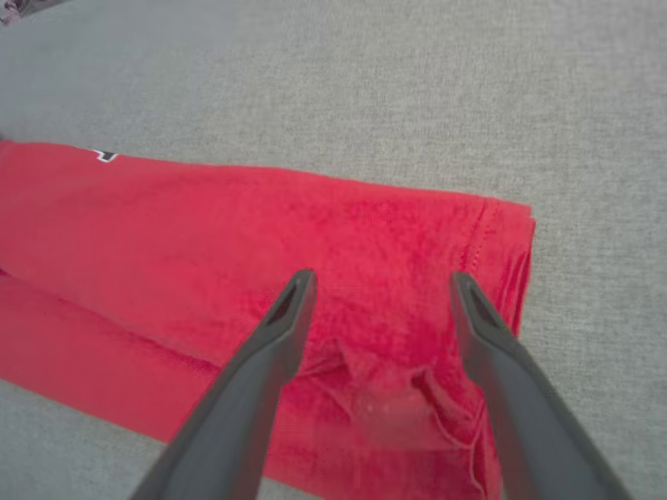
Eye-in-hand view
Relative to the camera, point column 598, row 83 sits at a depth of 14.1 cm.
The camera's distance to point column 658, row 278 comes out to 11.0 cm.
In this image, the depth of point column 29, row 460 is roughly 19.5 cm.
The distance from point column 153, row 90 to point column 658, row 278 is 30.1 cm.
The distance from point column 586, row 383 to point column 326, row 322 is 9.6 cm.
